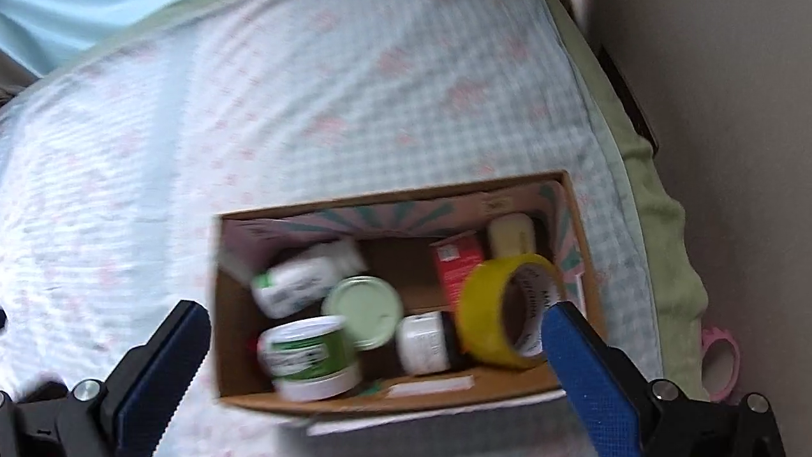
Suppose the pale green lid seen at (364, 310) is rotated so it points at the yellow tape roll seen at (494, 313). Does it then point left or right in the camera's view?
Right

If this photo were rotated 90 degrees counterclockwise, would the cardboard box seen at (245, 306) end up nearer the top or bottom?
Bottom

